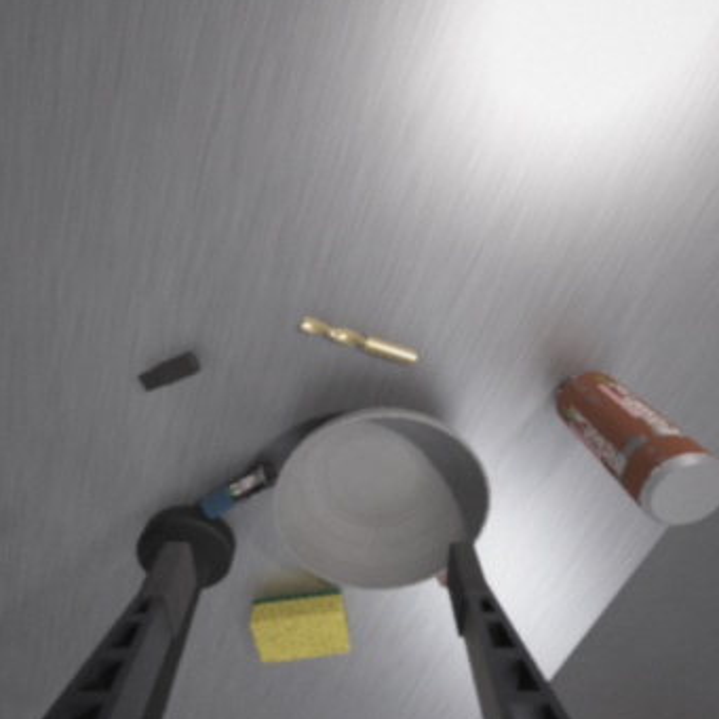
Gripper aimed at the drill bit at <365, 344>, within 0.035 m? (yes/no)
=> yes
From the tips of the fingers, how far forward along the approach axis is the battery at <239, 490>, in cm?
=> ~22.7 cm
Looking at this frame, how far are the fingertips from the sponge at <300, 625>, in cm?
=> ~37.0 cm
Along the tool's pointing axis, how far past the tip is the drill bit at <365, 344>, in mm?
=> ~238 mm
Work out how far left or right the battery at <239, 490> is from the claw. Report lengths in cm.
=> left by 8.7 cm
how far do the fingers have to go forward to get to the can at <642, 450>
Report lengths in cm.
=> ~14.2 cm
